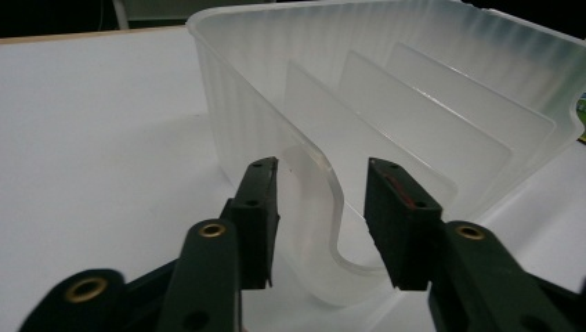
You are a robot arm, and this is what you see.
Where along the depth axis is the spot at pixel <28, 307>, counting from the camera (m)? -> Its depth is about 0.128 m.
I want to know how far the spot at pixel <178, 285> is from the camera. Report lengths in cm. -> It's roughly 5.3 cm from the lens.
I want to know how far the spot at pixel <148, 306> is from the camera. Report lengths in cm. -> Depth: 6.1 cm.
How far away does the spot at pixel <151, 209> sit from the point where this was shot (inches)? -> It's roughly 6.8 in from the lens.
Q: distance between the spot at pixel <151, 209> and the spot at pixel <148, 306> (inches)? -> My estimate is 4.8 in.
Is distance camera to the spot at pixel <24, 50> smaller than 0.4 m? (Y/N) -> Y
